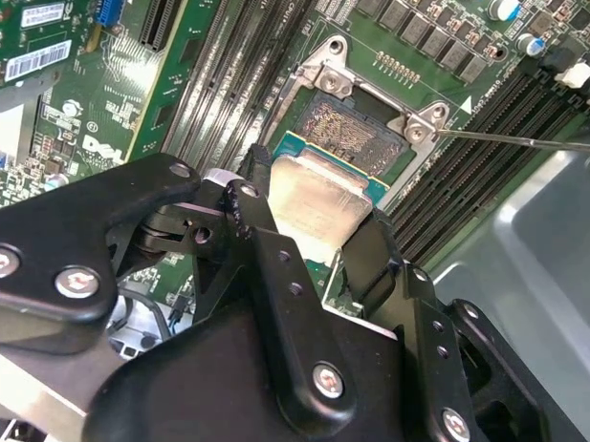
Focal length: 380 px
[request] Estimate how far from the lens the spot at column 133, row 16 is. A rough figure will do.
[reply] Roughly 0.15 metres from the viewpoint.
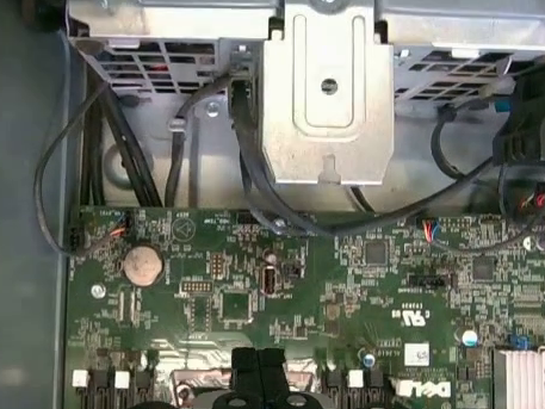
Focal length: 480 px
[request] Estimate how far from the lens the spot at column 383, row 382 is. A rough figure will do.
[reply] Roughly 0.25 metres from the viewpoint.
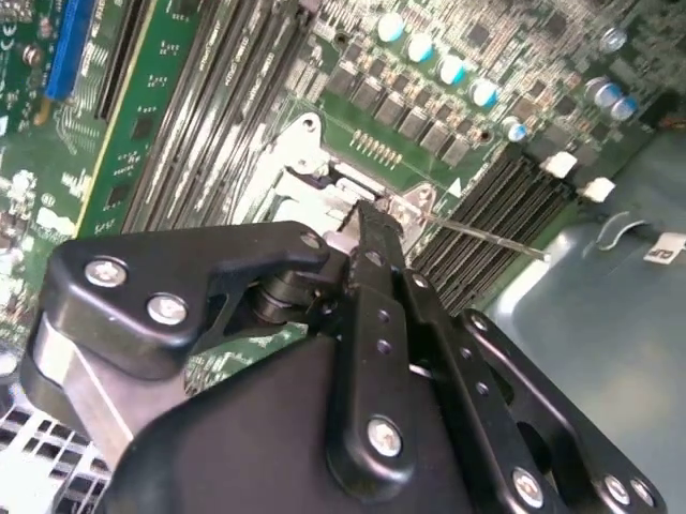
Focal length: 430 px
[request] Estimate how far from the lens the spot at column 402, row 350 is. A rough figure will do.
[reply] Roughly 0.08 metres from the viewpoint.
